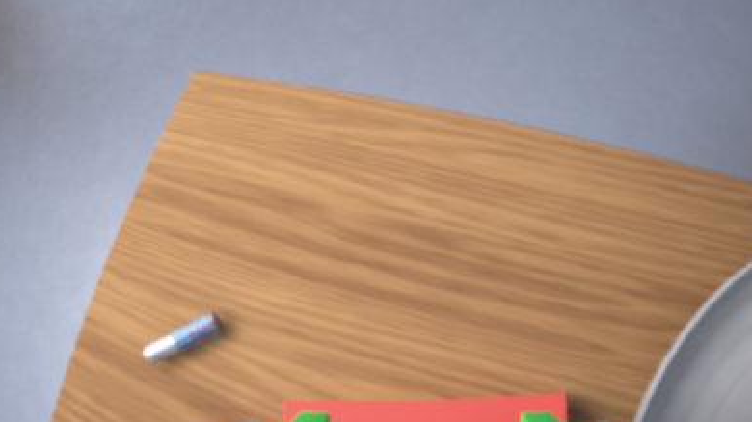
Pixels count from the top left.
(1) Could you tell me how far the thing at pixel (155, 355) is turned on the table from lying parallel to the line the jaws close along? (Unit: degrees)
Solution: 27
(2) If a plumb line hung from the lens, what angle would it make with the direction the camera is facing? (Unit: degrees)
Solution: 24
